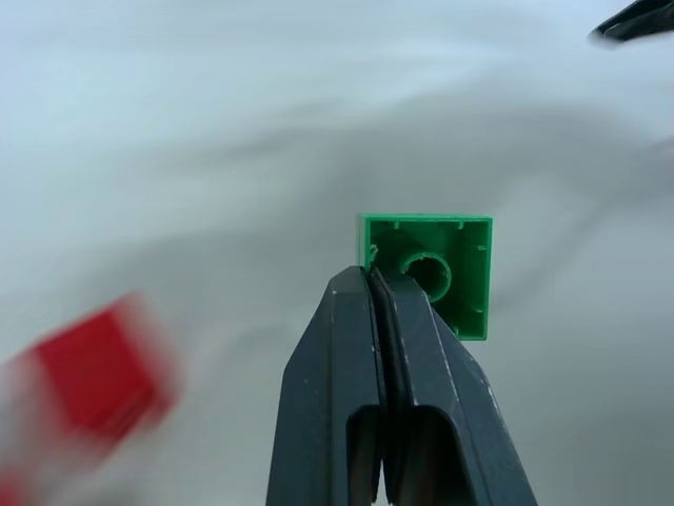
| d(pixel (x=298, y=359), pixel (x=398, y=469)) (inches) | 0.9 |
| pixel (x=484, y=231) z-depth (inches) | 4.0 |
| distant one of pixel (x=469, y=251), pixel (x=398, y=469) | pixel (x=469, y=251) |
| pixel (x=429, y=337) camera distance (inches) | 2.6 |
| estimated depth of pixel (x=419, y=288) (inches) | 3.1 |
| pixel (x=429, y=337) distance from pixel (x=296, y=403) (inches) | 0.9 |
